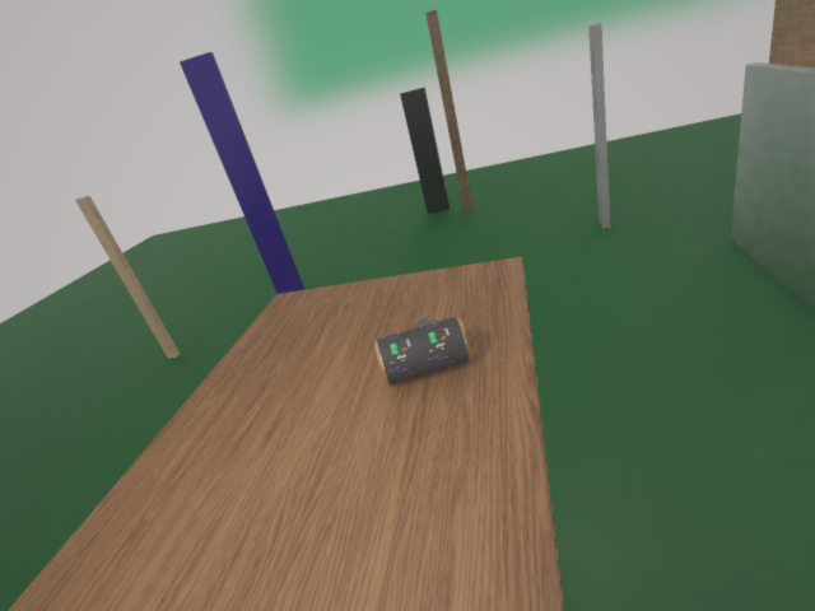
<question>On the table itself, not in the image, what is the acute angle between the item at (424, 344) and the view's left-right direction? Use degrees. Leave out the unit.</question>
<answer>9</answer>
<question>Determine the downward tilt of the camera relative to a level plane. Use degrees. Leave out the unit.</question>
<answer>27</answer>
